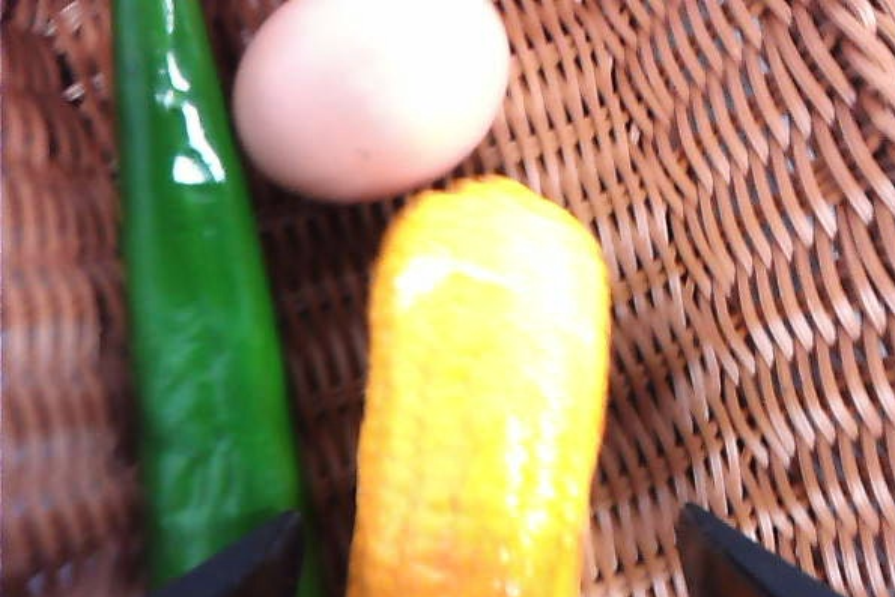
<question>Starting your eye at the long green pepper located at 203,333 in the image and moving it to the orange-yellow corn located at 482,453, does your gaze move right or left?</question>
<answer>Right</answer>
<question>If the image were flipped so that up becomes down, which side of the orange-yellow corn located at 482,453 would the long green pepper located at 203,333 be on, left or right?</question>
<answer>Left</answer>
